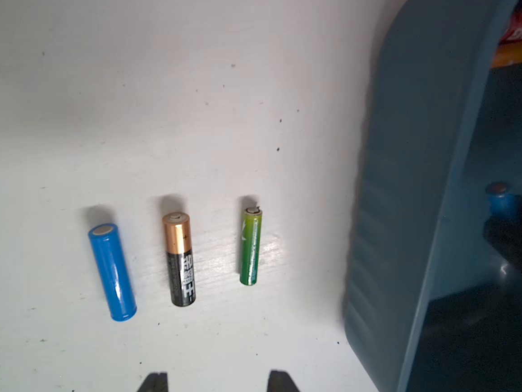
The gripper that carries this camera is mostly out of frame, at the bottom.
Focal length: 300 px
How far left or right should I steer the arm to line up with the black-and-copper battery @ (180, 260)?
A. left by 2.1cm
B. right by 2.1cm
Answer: A
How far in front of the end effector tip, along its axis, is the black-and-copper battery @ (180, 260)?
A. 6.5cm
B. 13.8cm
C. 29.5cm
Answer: A
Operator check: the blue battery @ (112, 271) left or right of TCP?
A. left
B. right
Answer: A
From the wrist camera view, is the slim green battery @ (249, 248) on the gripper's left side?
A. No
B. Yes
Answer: A
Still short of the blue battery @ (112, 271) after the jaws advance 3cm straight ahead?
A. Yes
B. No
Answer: A
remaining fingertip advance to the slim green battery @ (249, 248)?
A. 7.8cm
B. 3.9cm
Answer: A
